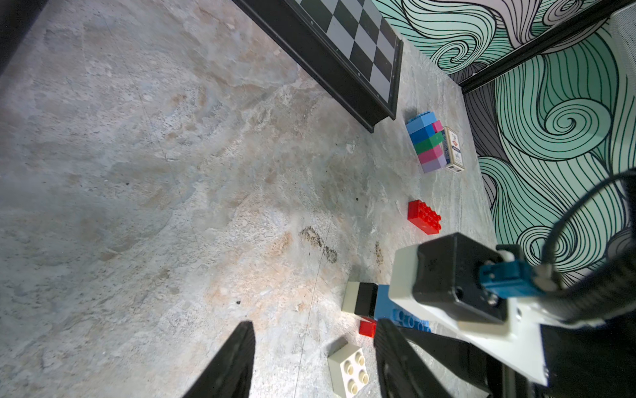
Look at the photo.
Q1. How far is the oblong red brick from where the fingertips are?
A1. Close to 32.1 cm.

